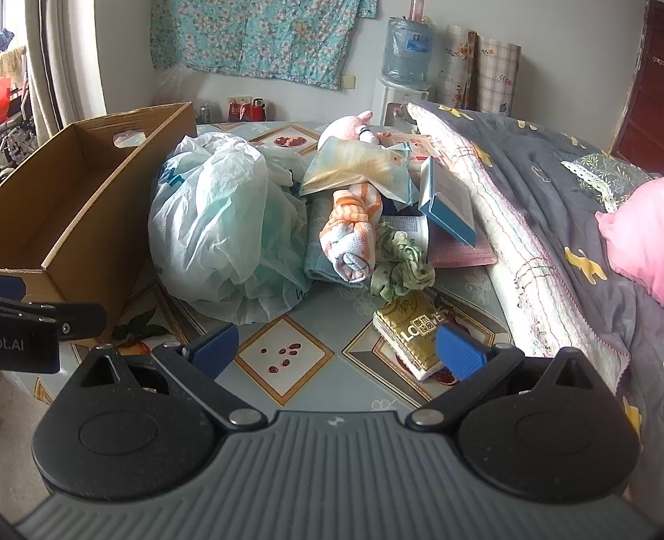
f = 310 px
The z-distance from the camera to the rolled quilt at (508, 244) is thirty-three centimetres.
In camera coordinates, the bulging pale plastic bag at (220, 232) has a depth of twenty-six centimetres.
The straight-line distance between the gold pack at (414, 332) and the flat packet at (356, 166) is nineteen centimetres.
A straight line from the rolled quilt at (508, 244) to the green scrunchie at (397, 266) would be fifteen centimetres long.
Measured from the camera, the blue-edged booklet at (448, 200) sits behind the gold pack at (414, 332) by eight centimetres.
